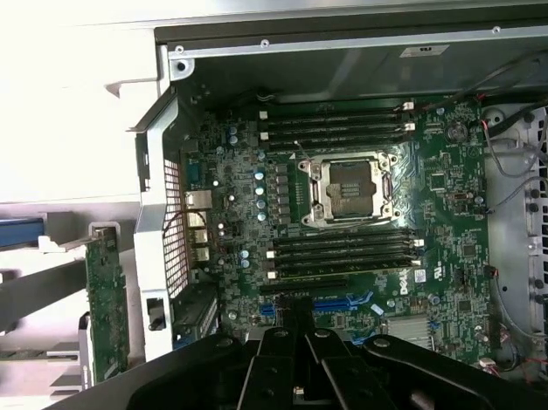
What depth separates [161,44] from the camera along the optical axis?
0.655 feet

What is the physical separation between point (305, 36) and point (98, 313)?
276 millimetres

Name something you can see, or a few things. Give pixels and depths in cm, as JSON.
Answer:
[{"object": "motherboard", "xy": [346, 232], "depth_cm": 35.2}]

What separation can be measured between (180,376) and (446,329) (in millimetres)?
349

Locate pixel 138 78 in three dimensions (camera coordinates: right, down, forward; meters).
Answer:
(-0.078, -0.074, 0.199)

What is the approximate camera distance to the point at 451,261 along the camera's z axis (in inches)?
13.96

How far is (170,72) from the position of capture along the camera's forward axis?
20.1 centimetres

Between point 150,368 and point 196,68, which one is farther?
point 196,68

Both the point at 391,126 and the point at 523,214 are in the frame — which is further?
the point at 523,214

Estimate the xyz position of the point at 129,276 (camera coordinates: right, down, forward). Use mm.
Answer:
(-154, 77, 366)

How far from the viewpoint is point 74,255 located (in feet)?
1.19

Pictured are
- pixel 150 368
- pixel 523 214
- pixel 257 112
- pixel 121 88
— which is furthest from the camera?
pixel 523 214

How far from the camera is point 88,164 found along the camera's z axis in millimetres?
368

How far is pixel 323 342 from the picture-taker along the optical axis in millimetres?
104

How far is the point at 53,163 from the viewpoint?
368 mm

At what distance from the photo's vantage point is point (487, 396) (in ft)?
0.25

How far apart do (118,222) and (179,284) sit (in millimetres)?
96

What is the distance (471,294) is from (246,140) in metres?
0.28
